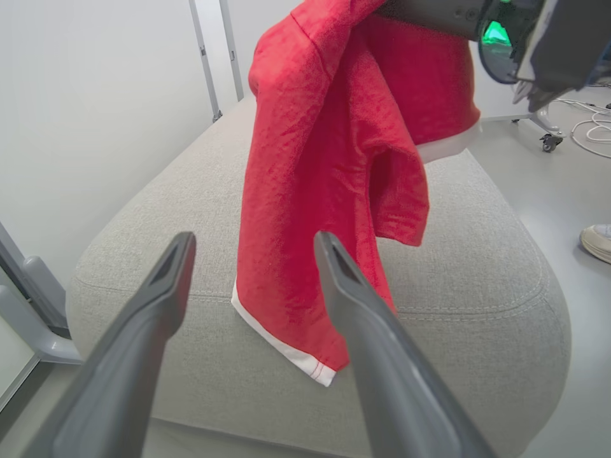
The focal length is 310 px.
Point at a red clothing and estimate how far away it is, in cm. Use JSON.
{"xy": [361, 77], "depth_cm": 16.8}
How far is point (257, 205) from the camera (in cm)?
19.4
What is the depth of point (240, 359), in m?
0.304
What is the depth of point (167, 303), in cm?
8.0
